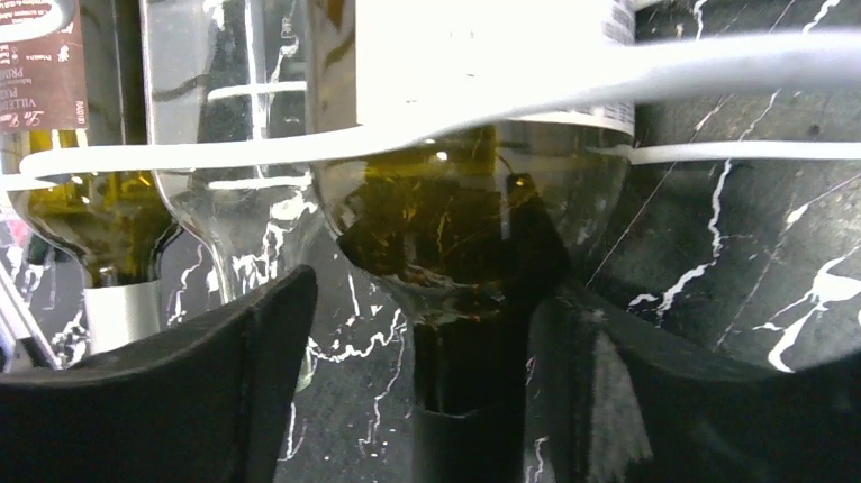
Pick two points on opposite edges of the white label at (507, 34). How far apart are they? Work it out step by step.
True span ≈ 5.6 cm
Opposite edges: (358, 34), (633, 34)
Apparent span = 633 - 358 = 275 px
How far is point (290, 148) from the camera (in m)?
0.085
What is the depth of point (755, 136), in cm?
12.7
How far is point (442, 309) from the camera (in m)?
0.110
